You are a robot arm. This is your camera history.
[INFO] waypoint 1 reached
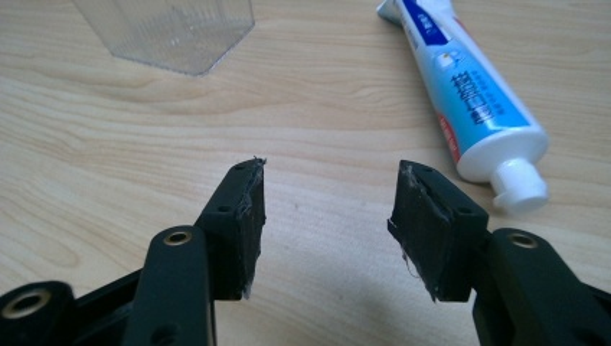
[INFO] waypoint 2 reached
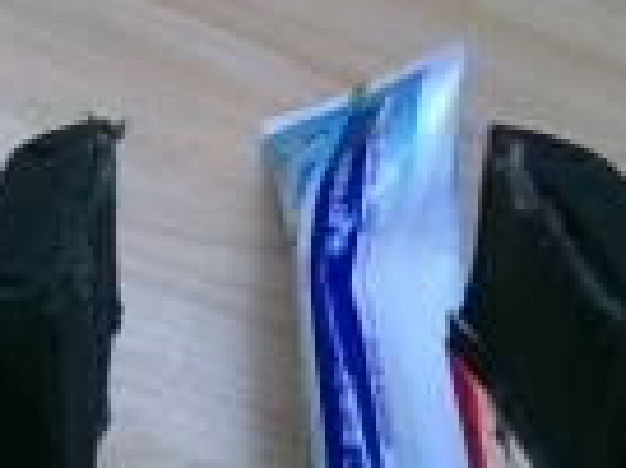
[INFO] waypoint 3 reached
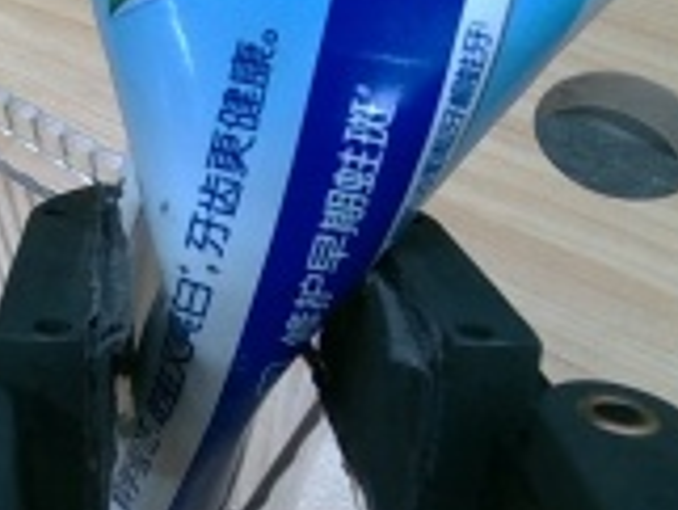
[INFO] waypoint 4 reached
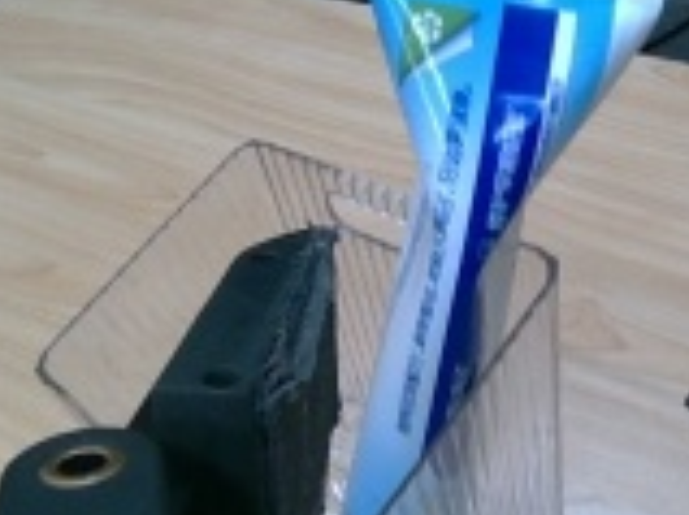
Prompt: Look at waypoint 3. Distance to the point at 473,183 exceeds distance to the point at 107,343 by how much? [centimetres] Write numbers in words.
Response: Twenty-one centimetres

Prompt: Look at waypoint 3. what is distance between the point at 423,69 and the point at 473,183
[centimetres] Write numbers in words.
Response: Twenty-two centimetres

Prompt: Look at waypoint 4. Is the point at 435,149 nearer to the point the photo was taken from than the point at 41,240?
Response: Yes

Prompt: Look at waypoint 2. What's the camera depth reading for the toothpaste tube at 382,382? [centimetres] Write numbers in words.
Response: Twenty centimetres

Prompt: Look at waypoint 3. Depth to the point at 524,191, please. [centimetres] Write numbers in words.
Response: Twenty-nine centimetres

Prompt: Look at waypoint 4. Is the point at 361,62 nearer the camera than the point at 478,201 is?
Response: No

